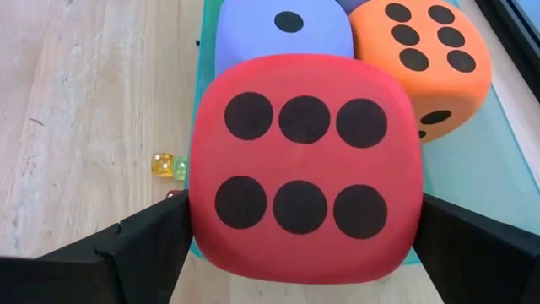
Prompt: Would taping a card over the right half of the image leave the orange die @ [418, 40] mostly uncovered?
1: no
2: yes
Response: 1: no

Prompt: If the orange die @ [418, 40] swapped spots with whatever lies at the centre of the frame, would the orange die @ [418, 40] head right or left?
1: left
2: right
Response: 1: left

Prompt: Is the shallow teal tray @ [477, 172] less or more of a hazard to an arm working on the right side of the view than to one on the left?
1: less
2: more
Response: 2: more

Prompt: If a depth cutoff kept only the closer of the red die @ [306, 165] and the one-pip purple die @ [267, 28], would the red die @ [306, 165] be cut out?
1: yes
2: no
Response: 2: no

